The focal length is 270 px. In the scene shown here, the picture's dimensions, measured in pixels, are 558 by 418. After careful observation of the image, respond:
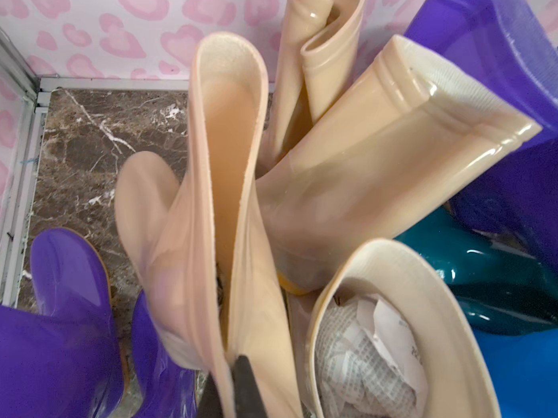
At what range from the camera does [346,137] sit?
0.843 feet

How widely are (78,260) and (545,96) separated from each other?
483 millimetres

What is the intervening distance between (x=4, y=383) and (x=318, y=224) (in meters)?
0.28

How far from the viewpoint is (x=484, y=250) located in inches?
16.70

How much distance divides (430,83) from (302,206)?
0.15 m

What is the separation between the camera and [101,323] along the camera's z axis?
28.9 cm

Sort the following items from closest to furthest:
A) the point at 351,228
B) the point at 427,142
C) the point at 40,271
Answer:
the point at 427,142
the point at 351,228
the point at 40,271

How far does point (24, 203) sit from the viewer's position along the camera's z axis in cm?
37.9

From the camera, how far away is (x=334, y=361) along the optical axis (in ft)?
0.70

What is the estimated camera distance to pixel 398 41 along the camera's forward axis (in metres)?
0.22

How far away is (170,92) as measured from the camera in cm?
46.2

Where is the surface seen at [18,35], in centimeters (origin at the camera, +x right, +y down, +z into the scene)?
(-40.7, -25.7, 35.8)

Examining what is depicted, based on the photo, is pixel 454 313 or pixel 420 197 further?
pixel 420 197

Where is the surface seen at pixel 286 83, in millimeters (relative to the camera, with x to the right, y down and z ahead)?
(5, -111, 261)

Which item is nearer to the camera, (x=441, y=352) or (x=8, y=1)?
(x=441, y=352)

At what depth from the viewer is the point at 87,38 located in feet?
1.26

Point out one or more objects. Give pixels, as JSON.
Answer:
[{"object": "tall beige rubber boot", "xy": [219, 187]}]

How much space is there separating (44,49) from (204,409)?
574 millimetres
